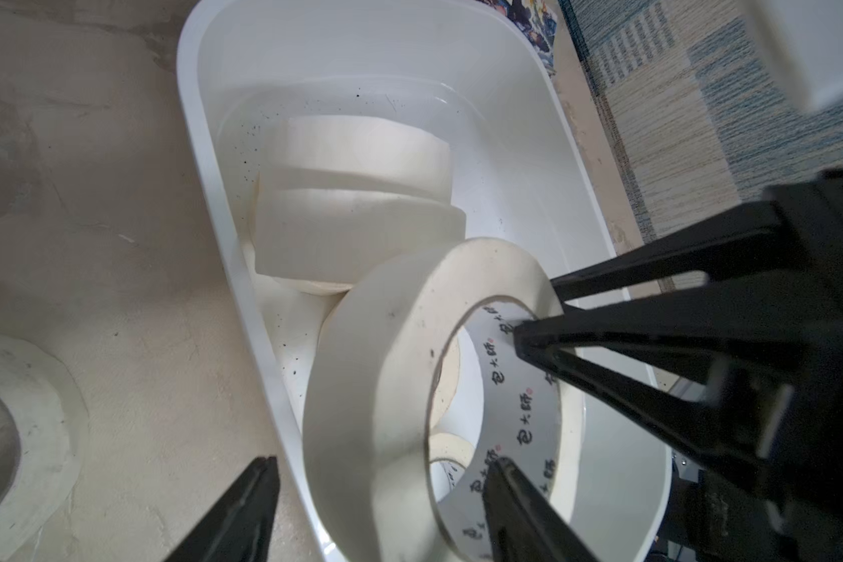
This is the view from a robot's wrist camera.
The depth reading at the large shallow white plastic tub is 30.8 cm.
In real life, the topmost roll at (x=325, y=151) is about 9.7 cm long.
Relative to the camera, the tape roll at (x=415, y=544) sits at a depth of 8.7 cm.
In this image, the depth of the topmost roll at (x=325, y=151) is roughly 16.0 cm.
